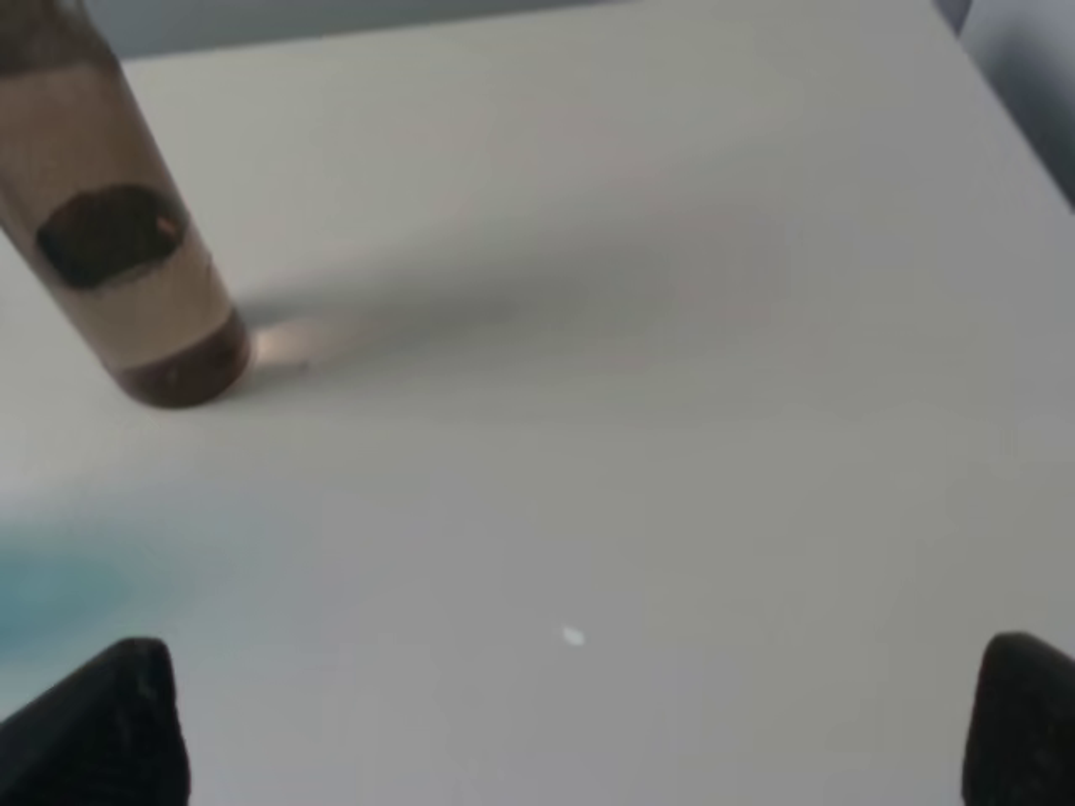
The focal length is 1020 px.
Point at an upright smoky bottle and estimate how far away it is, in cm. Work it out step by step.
Location: (126, 252)
Edges: (13, 243), (167, 170)
Apparent size = √((167 − 13)² + (243 − 170)²) = 170 px
Actual size ≈ 5.5 cm
Depth = focal length × actual size / apparent size = 1020 × 5.5 / 170 = 33.0 cm
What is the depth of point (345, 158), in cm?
50.8
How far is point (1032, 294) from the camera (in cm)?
44.9
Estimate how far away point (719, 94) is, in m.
0.525
